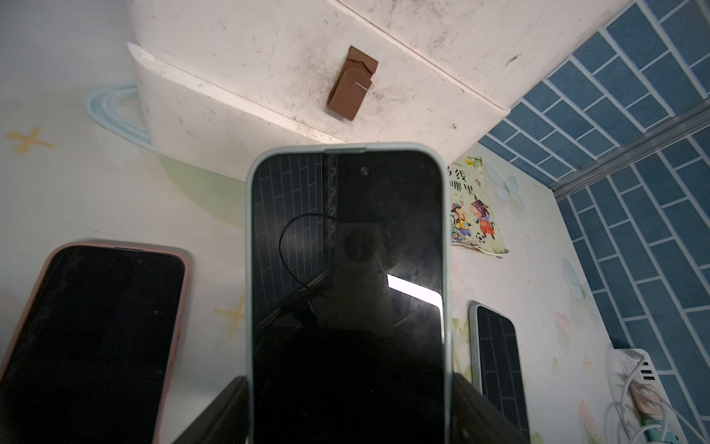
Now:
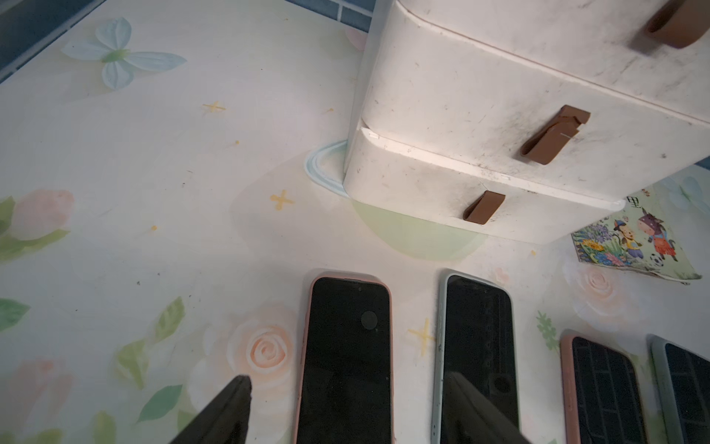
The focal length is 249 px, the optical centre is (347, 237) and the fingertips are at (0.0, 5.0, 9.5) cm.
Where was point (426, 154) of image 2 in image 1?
[225, 94]
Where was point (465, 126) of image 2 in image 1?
[258, 60]
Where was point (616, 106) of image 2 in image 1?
[397, 57]
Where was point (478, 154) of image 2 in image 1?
[287, 102]
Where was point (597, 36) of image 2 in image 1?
out of view
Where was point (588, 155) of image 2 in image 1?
[394, 118]
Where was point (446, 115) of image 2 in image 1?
[228, 38]
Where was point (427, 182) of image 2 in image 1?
[240, 134]
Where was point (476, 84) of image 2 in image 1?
out of view
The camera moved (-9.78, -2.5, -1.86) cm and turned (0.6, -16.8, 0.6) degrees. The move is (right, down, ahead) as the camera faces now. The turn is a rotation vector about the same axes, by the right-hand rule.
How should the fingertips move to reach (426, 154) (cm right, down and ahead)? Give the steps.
In image 1: (225, 94)
Lens distortion: small
Corrected for the turn = (225, 94) rotated by (-0.6, 16.8, -0.6) degrees = (305, 111)
Parallax in x = 305 - 426 = -121 px
Pixels from centre = 305 - 347 = -42 px
Depth = (focal length * move right - pixels from centre * move ahead) / parallax = (249 * (-9.78) - (-42) * (-1.86)) / (-121) = (-2435.22 - 78.12) / (-121) = -2513.34 / (-121) = 20.8 cm
Right of the camera ~ 6.7 cm
Down from the camera ~ -6.5 cm
Offset = (right, down, depth) - fingertips = (6.7, -6.5, 20.8) - (0.0, 5.0, 9.5) = (6.7, -11.5, 11.3) cm
If I closed now, would that point be between the fingertips? no
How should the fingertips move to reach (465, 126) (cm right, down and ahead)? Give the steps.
In image 1: (258, 60)
Lens distortion: small
Corrected for the turn = (258, 60) rotated by (-0.6, 16.8, -0.6) degrees = (333, 74)
Parallax in x = 333 - 465 = -132 px
Pixels from centre = 333 - 347 = -14 px
Depth = (focal length * move right - pixels from centre * move ahead) / parallax = (249 * (-9.78) - (-14) * (-1.86)) / (-132) = (-2435.22 - 26.04) / (-132) = -2461.26 / (-132) = 18.6 cm
Right of the camera ~ 9.0 cm
Down from the camera ~ -7.8 cm
Offset = (right, down, depth) - fingertips = (9.0, -7.8, 18.6) - (0.0, 5.0, 9.5) = (9.0, -12.8, 9.1) cm
If I closed now, would that point be between the fingertips? no
